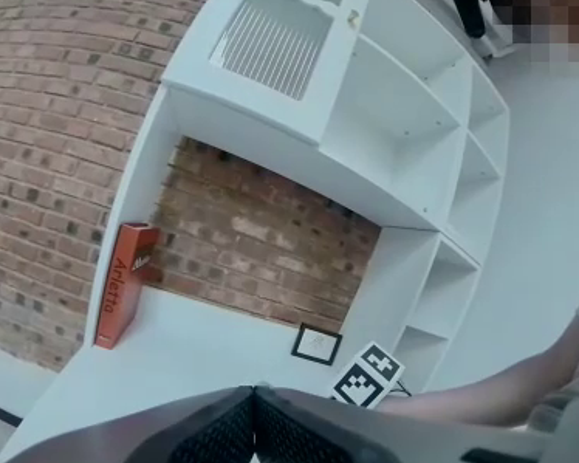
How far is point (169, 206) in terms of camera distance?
63.6 cm

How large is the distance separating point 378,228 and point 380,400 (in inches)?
28.51

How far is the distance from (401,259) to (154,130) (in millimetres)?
700

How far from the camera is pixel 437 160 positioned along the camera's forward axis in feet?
2.188

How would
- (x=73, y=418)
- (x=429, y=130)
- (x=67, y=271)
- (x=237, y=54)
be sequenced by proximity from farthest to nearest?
(x=429, y=130)
(x=67, y=271)
(x=237, y=54)
(x=73, y=418)

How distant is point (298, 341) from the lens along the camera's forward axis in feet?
2.295

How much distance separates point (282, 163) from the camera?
0.592 metres

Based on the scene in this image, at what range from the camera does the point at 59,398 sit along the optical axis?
173mm

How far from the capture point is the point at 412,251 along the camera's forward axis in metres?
0.654

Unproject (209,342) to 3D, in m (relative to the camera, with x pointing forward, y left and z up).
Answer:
(0.550, 0.209, -0.297)

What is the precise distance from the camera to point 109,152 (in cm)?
56.6

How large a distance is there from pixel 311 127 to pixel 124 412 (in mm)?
562

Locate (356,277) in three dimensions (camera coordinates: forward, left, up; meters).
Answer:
(0.884, -0.261, -0.172)

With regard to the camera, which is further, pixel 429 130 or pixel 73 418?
pixel 429 130

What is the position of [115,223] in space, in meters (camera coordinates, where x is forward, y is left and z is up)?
(0.329, 0.289, 0.023)

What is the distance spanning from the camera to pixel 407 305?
1.949 ft

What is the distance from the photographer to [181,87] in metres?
0.351

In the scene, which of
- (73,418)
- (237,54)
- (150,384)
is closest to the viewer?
(73,418)

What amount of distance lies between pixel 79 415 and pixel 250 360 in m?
0.430

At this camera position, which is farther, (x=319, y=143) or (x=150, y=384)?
(x=319, y=143)

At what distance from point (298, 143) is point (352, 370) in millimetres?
400

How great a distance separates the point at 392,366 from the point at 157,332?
1.711ft

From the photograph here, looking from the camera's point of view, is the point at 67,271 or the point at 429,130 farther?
the point at 429,130
